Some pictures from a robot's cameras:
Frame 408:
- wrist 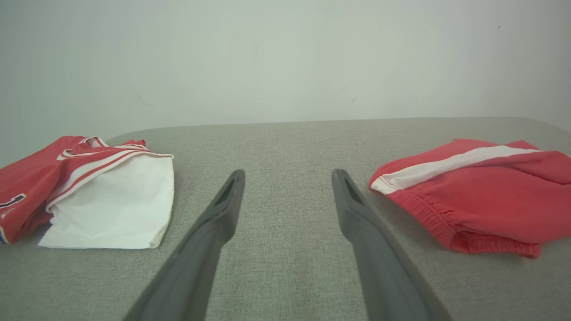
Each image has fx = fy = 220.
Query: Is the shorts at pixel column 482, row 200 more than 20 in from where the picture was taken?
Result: no
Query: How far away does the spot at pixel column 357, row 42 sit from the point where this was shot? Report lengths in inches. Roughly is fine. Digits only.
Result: 22
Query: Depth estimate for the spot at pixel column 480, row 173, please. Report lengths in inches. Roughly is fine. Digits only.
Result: 8
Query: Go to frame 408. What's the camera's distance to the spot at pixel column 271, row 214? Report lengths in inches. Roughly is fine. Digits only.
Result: 9
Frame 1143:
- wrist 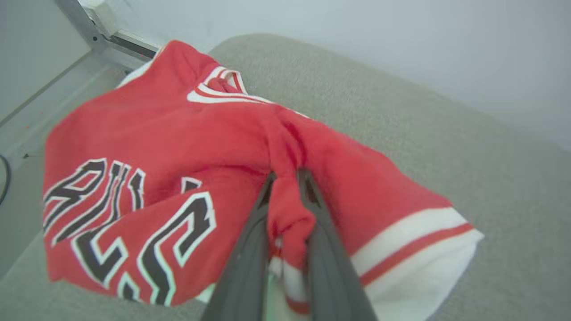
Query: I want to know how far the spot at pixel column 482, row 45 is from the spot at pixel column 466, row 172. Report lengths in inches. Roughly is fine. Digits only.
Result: 9
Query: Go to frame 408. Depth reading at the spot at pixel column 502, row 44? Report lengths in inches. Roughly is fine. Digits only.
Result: 22
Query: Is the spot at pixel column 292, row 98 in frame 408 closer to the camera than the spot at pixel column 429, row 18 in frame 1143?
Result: no
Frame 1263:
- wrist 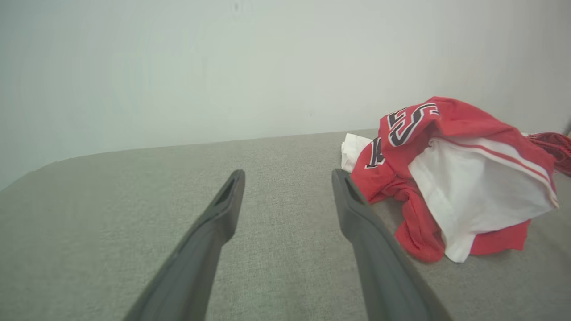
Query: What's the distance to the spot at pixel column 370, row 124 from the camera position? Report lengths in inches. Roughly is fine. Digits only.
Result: 27
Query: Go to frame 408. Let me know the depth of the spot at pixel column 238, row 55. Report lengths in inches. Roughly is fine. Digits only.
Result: 22
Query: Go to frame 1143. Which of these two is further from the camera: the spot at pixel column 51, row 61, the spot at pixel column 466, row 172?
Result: spot at pixel column 51, row 61
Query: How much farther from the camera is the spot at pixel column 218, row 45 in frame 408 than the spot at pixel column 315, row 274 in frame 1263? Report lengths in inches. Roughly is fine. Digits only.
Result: 14
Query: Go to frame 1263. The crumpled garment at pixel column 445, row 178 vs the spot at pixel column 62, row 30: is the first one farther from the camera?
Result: no
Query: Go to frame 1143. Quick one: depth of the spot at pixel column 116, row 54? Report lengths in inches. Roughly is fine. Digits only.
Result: 25
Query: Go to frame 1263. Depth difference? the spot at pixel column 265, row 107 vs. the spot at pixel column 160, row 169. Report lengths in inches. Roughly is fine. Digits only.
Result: 10
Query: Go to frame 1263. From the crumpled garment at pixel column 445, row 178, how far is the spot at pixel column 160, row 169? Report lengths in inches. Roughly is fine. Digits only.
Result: 14
